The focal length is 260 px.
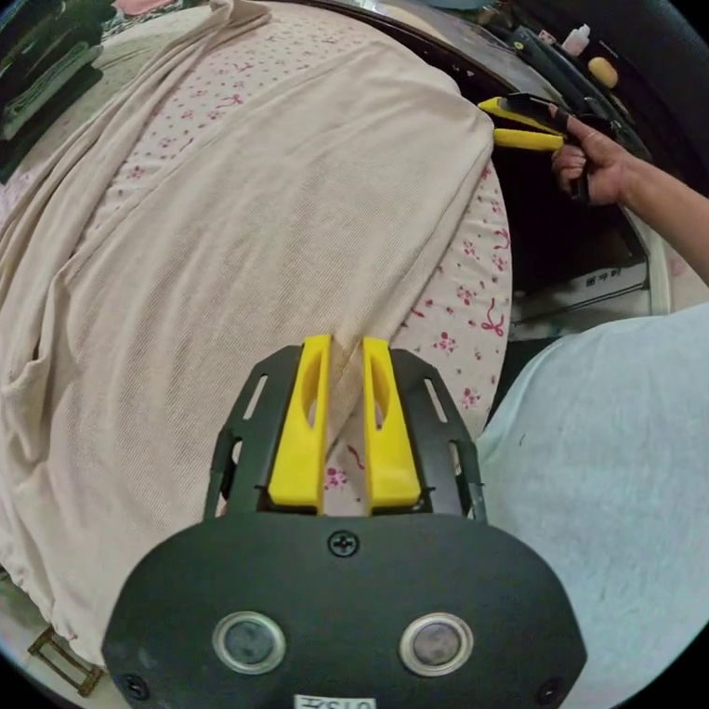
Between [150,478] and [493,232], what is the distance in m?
0.305

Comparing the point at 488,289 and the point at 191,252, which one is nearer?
the point at 191,252

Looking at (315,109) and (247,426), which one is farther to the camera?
(315,109)

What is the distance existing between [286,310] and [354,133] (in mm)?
157

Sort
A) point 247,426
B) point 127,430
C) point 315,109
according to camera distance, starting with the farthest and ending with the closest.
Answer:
point 315,109 > point 127,430 > point 247,426

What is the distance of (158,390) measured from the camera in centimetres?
12.7

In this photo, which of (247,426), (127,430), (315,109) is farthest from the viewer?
(315,109)

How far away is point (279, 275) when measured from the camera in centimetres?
14.5

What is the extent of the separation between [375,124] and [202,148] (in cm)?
14.4

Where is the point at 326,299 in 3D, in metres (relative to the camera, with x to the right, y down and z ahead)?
(-0.016, -0.032, 0.150)

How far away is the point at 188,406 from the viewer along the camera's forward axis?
130 mm

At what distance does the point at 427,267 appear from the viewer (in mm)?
164

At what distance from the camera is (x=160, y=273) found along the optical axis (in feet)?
0.430

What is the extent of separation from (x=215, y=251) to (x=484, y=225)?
201 millimetres

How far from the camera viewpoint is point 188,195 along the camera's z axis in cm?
13.7

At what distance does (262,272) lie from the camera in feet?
0.471

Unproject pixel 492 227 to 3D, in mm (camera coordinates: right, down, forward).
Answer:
(116, -104, 183)

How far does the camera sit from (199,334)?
0.441 feet

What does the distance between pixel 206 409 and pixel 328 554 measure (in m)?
0.117

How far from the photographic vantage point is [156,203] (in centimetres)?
13.2

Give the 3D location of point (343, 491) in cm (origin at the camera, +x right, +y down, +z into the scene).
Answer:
(-0.6, 8.3, 14.7)

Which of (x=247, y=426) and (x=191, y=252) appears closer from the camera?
(x=247, y=426)

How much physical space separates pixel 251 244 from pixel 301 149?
0.291 ft
